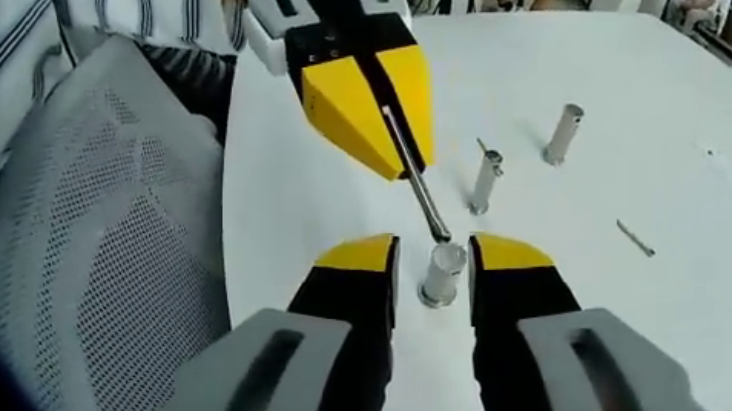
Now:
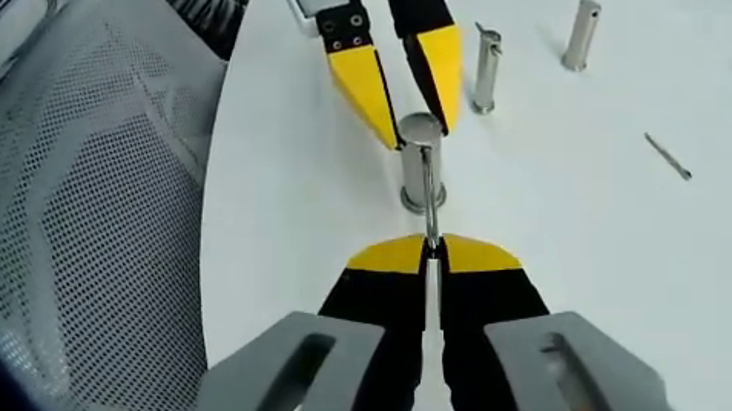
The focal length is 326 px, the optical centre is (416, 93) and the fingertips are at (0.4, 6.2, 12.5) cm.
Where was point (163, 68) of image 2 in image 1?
[163, 155]
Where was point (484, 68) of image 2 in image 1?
[484, 180]
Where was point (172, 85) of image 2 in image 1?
[173, 173]
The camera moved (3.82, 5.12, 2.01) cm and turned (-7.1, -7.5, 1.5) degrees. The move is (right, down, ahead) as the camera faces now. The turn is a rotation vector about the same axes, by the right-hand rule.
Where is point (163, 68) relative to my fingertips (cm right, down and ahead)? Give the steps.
Same point in image 1: (163, 155)
Lens distortion: too large to triangulate
Depth ≈ 22.3 cm
Right of the camera ≈ -22.4 cm
Down from the camera ≈ -2.2 cm
Offset = (right, down, depth) - fingertips = (-22.4, -2.2, 22.3) - (0.4, 6.2, 12.5) = (-22.8, -8.4, 9.8) cm
Would the fingertips close on that exact spot? no
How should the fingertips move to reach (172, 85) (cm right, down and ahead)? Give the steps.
Same point in image 1: (173, 173)
Lens distortion: large, but it mostly cancels out here
With the camera's turn undone = (173, 173) rotated by (7.1, 7.5, -1.5) degrees = (240, 132)
Shift in x = 240 - 172 = 68 px
Pixels from centre = 240 - 416 = -176 px
Depth = (focal length · move right - pixels from centre · move ahead) / shift = (326 · 3.82 - (-176) · 2.01) / 68 = (1245.32 - (-353.76)) / 68 = 1599.08 / 68 = 23.5 cm
Right of the camera ≈ -22.2 cm
Down from the camera ≈ -0.8 cm
Offset = (right, down, depth) - fingertips = (-22.2, -0.8, 23.5) - (0.4, 6.2, 12.5) = (-22.6, -7.0, 11.0) cm
Would the fingertips close on that exact spot? no
